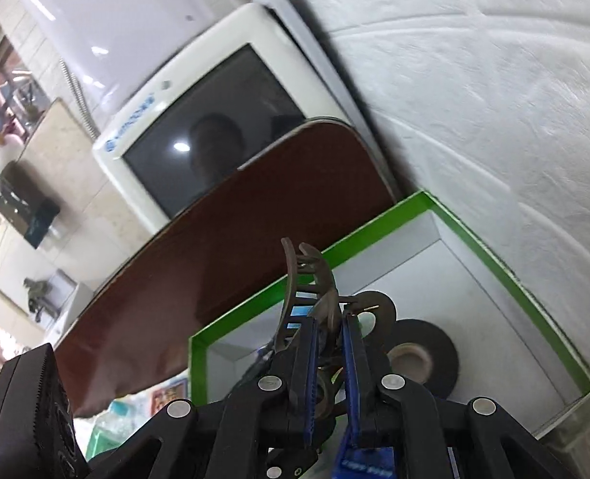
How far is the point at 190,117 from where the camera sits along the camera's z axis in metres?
0.237

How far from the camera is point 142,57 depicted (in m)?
0.224

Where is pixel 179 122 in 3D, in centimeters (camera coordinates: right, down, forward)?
(-10.5, -10.4, 23.8)

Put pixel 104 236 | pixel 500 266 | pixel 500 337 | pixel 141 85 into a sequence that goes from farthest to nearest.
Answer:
pixel 104 236 > pixel 141 85 > pixel 500 337 > pixel 500 266

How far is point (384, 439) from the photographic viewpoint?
60 millimetres

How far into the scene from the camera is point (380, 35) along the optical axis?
126 mm

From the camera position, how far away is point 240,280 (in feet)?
0.897

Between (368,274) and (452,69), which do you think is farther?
(368,274)

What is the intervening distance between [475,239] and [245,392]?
0.174 metres

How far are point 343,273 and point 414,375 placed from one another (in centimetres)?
11.9

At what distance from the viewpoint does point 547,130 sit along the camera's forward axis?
2.42 inches

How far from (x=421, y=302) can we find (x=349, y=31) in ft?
0.734

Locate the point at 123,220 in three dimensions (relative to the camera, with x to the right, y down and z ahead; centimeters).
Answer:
(-50.7, -5.9, 77.2)

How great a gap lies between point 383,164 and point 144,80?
0.828 feet

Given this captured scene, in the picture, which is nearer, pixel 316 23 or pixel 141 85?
pixel 316 23

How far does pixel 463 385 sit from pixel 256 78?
296mm

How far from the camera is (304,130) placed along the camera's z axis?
0.675 ft

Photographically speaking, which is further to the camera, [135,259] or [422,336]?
[135,259]

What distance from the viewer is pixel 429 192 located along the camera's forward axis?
22.9cm

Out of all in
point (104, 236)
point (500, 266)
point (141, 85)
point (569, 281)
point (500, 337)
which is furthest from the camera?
point (104, 236)

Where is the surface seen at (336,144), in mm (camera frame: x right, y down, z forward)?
(30, -71, 214)

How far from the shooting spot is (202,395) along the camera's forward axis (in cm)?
24.7

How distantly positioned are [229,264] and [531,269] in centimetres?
23.0
